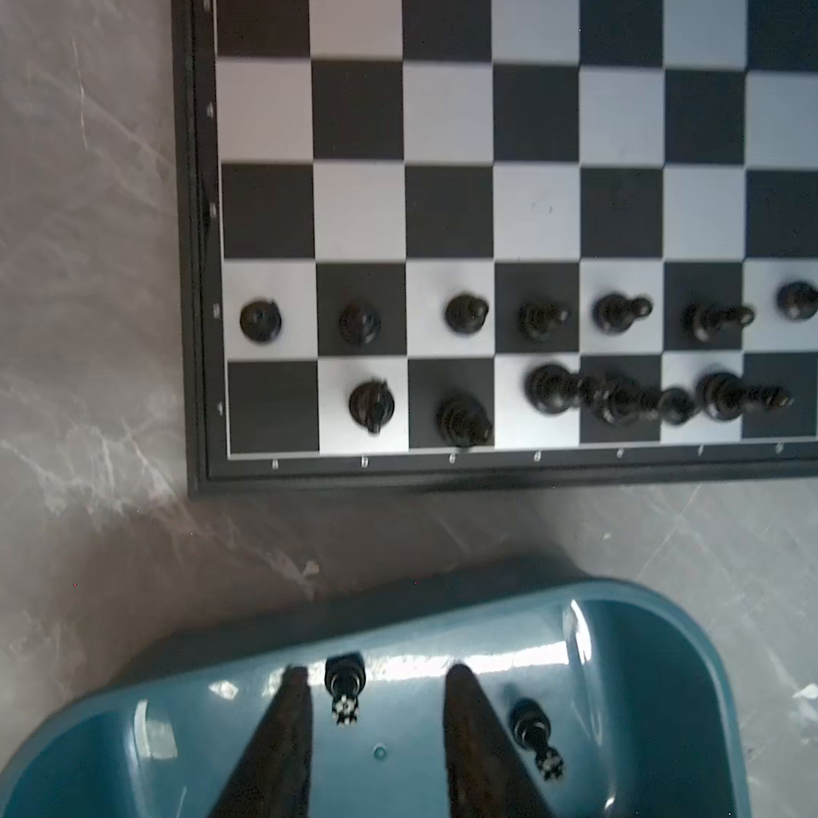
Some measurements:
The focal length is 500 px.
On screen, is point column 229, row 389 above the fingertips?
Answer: yes
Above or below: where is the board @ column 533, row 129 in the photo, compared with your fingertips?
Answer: above
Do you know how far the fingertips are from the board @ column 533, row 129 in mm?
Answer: 198 millimetres
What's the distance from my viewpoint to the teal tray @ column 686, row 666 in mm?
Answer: 173 millimetres
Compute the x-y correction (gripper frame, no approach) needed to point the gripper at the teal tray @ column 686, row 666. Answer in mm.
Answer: 109 millimetres to the right, 65 millimetres down
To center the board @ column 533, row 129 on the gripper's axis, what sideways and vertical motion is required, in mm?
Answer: 64 millimetres to the right, 93 millimetres up
